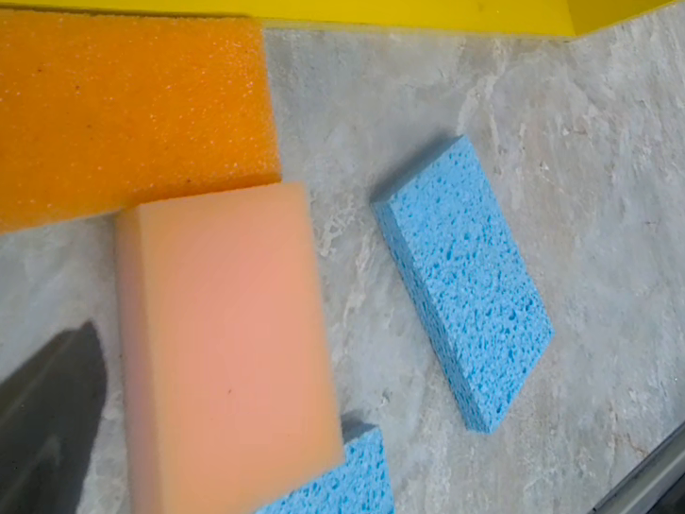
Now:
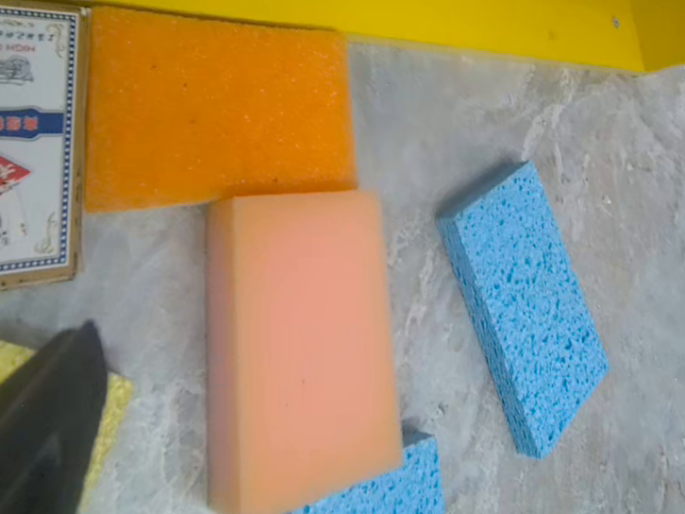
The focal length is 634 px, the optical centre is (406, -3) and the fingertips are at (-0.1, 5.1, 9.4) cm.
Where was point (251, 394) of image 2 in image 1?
[172, 411]
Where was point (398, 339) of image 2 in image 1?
[336, 332]
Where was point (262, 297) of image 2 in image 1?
[179, 307]
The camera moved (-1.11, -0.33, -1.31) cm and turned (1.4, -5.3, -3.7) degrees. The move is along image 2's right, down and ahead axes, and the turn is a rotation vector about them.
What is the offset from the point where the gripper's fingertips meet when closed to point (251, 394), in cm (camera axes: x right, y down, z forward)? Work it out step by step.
Same point in image 1: (172, 411)
Lens distortion: small
Without the rotation = (172, 411) rotated by (-1.4, 5.3, 3.7) degrees = (207, 406)
Parallax in x = 207 - 251 = -44 px
Pixels from centre = 207 - 406 = -199 px
Depth = (focal length × move right - pixels from centre × move ahead) / parallax = (634 × (-1.11) - (-199) × (-1.31)) / (-44) = (-703.74 - 260.69) / (-44) = -964.43 / (-44) = 21.9 cm
Right of the camera ≈ -5.3 cm
Down from the camera ≈ 12.8 cm
Offset = (right, down, depth) - fingertips = (-5.3, 12.8, 21.9) - (-0.1, 5.1, 9.4) = (-5.2, 7.7, 12.5) cm
Between the fingers? no
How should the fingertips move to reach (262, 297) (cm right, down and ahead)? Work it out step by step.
Same point in image 1: (179, 307)
Lens distortion: small
Without the rotation = (179, 307) rotated by (-1.4, 5.3, 3.7) degrees = (222, 304)
Parallax in x = 222 - 262 = -40 px
Pixels from centre = 222 - 406 = -184 px
Depth = (focal length × move right - pixels from centre × move ahead) / parallax = (634 × (-1.11) - (-184) × (-1.31)) / (-40) = (-703.74 - 241.04) / (-40) = -944.78 / (-40) = 23.6 cm
Right of the camera ≈ -5.4 cm
Down from the camera ≈ 10.4 cm
Offset = (right, down, depth) - fingertips = (-5.4, 10.4, 23.6) - (-0.1, 5.1, 9.4) = (-5.3, 5.3, 14.2) cm
Between the fingers? no
